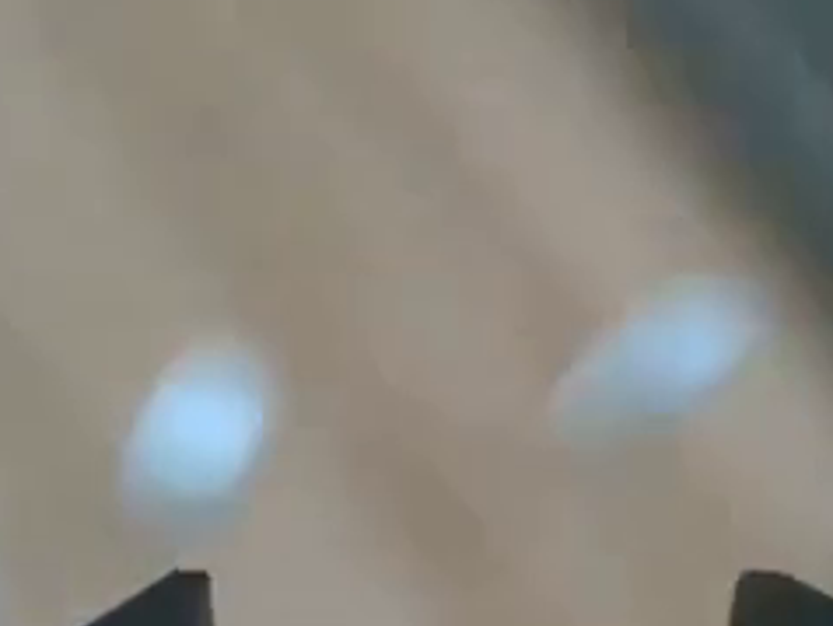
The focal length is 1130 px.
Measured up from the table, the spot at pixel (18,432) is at 0 millimeters.
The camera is 400 millimeters above the table.
